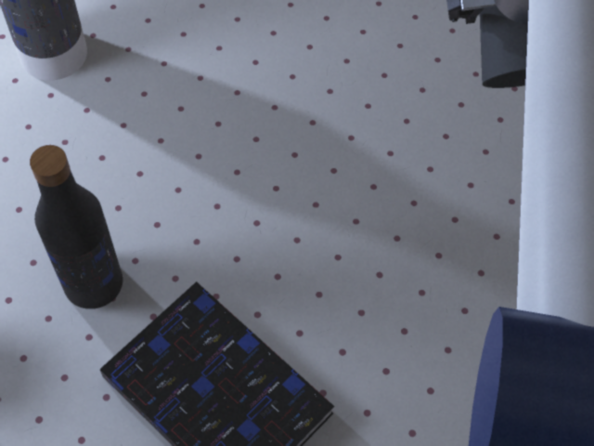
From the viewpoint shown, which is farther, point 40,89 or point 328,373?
point 40,89

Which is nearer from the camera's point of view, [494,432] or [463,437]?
[494,432]

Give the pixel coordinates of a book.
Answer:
[213,380]

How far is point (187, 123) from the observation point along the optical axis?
3.814 feet

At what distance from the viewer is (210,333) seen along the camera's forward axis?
1022mm

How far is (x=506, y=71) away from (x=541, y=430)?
0.552m

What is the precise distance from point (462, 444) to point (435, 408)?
42mm

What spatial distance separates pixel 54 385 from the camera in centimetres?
101.8

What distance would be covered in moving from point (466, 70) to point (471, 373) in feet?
1.187

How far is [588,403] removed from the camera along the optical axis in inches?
14.45

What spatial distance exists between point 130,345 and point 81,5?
17.38 inches

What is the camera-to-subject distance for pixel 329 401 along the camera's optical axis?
3.251ft

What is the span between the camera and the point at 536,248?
435 mm

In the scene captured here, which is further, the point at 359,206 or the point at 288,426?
the point at 359,206

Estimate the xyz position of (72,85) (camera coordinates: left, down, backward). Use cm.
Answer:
(24.9, -15.2, -118.4)

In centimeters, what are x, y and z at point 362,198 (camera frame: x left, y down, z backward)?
(-6.9, -2.6, -112.0)

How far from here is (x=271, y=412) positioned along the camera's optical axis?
986 millimetres

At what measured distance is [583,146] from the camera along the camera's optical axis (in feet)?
1.500
